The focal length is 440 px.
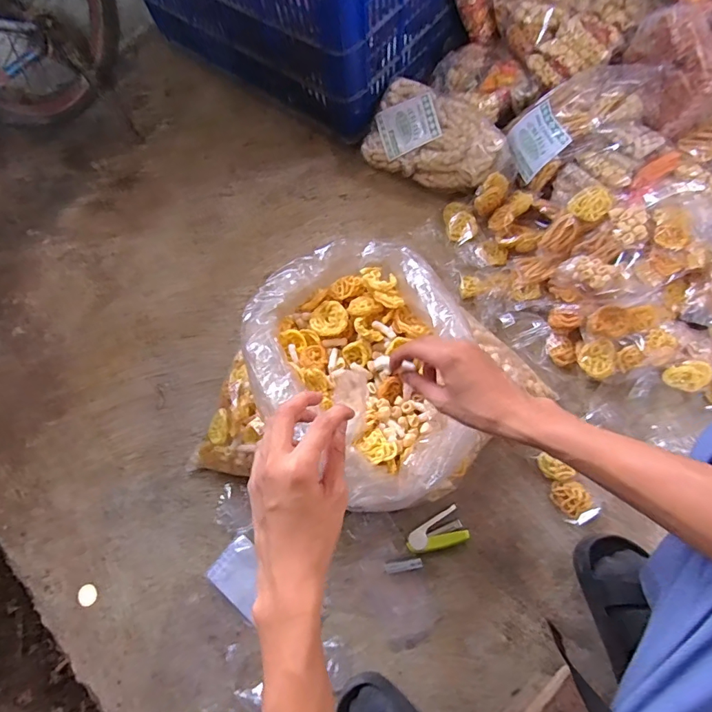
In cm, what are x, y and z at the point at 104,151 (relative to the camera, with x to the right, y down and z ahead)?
(-51.3, -41.8, 90.7)

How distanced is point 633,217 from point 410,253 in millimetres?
350

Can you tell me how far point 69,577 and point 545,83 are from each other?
1.08 m

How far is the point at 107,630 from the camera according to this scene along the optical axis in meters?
0.62

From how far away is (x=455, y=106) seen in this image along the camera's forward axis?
0.78m

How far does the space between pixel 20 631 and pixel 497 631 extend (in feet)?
2.30

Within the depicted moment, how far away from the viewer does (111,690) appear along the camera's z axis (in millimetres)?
594

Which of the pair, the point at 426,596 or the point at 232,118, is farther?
the point at 232,118

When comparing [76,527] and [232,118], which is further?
[232,118]

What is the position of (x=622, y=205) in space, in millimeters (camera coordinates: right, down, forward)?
(417, -236, 696)

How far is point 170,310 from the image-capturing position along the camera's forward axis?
30.46 inches

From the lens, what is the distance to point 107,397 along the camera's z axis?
0.73m

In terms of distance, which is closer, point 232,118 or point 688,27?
point 688,27

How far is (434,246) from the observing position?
2.554 ft

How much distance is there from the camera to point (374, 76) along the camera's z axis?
78.5 centimetres

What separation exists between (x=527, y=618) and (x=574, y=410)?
0.31 m

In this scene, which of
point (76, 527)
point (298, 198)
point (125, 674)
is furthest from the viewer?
point (298, 198)

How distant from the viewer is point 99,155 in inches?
35.51

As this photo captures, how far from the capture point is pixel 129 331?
767mm

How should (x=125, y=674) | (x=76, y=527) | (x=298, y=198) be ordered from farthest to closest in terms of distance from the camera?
(x=298, y=198) > (x=76, y=527) > (x=125, y=674)

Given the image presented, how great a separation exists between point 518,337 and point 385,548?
0.39 m

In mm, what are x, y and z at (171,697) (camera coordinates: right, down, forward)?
(-245, 453, 588)

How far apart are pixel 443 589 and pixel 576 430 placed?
359 mm
